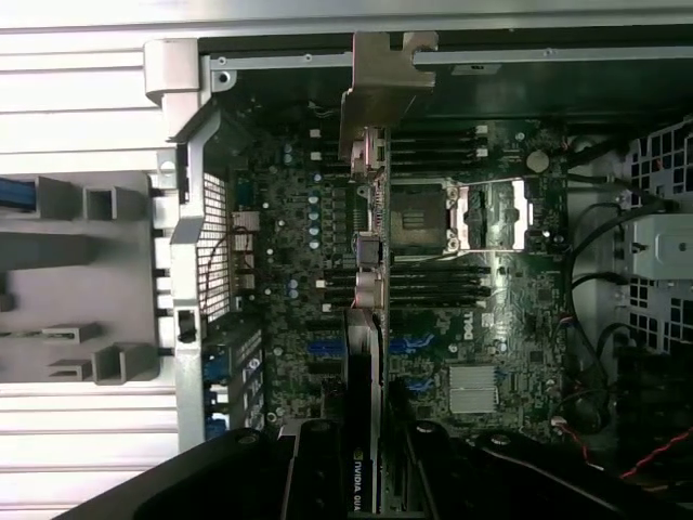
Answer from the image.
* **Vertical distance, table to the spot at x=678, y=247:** 3.6 inches.
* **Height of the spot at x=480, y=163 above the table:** 0.7 inches.
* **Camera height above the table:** 16.3 inches.
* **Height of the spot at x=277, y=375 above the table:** 0.6 inches.
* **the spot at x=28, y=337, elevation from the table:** 0.8 inches.
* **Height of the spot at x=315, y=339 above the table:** 0.6 inches.
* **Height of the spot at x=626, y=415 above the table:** 2.5 inches.
